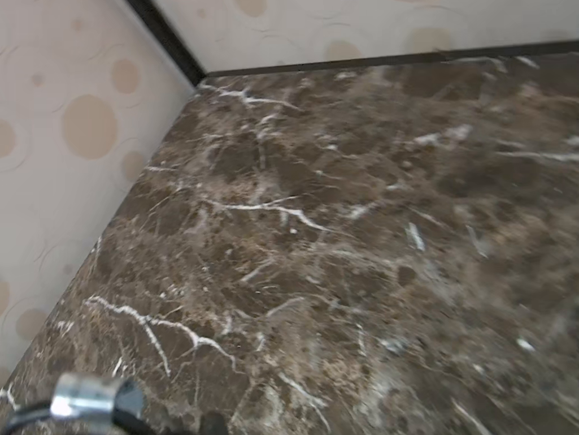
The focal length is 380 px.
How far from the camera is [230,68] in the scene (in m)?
0.706

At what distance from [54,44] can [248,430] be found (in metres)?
0.598

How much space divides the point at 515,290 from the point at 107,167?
61.9 centimetres

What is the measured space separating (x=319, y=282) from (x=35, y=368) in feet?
1.509

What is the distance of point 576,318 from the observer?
0.292 m

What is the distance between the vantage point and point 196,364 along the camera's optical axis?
391 mm

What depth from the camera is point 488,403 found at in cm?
28.5

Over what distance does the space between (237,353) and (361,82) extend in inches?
13.02

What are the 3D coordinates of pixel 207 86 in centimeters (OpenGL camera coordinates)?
(-15.3, 22.3, -67.8)

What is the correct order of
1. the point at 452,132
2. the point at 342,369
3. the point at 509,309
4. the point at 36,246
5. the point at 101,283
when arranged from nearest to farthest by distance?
the point at 509,309
the point at 342,369
the point at 452,132
the point at 101,283
the point at 36,246

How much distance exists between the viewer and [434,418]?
0.291 metres

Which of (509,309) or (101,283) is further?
(101,283)

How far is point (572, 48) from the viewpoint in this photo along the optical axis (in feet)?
1.336

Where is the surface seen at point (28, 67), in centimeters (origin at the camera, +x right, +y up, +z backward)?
(-41.2, 22.6, -52.4)

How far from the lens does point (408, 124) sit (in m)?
0.430

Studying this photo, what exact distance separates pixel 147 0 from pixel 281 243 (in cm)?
49.7

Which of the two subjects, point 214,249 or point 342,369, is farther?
point 214,249

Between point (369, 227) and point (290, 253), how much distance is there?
0.264 ft

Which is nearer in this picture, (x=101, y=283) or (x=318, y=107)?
(x=318, y=107)

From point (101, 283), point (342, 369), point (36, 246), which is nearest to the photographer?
point (342, 369)

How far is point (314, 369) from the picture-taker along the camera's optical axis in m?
0.340

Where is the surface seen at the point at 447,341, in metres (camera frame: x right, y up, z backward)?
(0.108, -0.084, -0.313)

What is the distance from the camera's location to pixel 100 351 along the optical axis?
465mm
